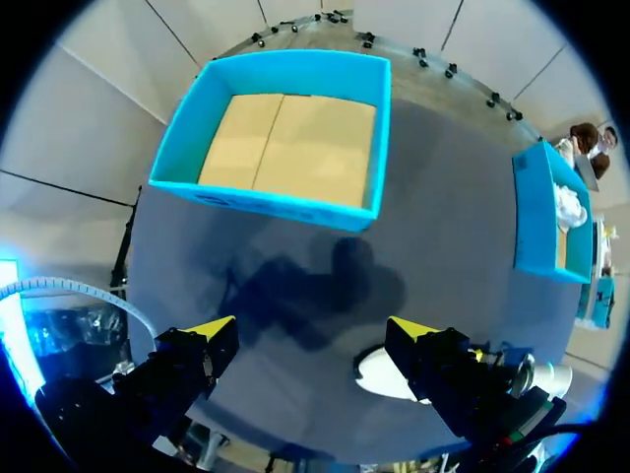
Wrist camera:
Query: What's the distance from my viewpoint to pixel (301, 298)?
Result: Its depth is about 15 in.
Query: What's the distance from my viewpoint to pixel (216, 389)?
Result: Its depth is about 15 in.
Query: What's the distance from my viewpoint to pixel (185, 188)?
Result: Its depth is about 10 in.
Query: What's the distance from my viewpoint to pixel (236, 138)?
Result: Its depth is about 16 in.
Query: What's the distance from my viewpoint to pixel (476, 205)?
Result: Its depth is about 13 in.
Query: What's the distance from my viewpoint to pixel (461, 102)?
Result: Its depth is about 14 in.
